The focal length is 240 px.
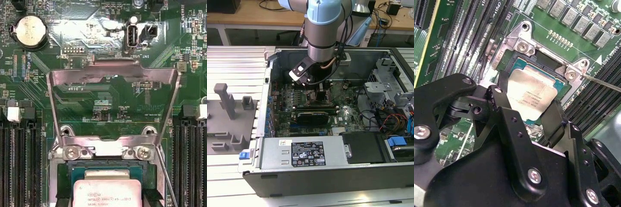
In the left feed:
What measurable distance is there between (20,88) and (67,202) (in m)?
0.080

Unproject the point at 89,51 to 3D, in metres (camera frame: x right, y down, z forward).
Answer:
(-0.010, -0.035, 0.162)

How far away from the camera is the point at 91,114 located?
0.161 meters

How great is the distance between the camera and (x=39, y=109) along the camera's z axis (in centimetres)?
16.0

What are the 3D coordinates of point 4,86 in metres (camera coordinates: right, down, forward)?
(-0.067, -0.012, 0.159)

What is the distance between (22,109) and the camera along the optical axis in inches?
6.12

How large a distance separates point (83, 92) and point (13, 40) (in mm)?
59

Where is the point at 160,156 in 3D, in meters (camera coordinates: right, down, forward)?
(0.037, 0.035, 0.157)

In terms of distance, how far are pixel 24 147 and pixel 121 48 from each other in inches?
3.67

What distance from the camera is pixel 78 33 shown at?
0.162 metres

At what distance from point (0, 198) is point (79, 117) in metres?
0.075

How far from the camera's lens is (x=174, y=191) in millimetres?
161

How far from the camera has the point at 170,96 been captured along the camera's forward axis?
16.3 centimetres

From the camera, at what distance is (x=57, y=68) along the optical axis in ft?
0.528

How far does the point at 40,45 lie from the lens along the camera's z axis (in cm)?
15.8

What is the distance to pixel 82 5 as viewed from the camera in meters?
0.163

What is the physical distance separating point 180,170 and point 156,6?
11.0 cm

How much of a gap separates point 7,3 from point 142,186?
5.98 inches
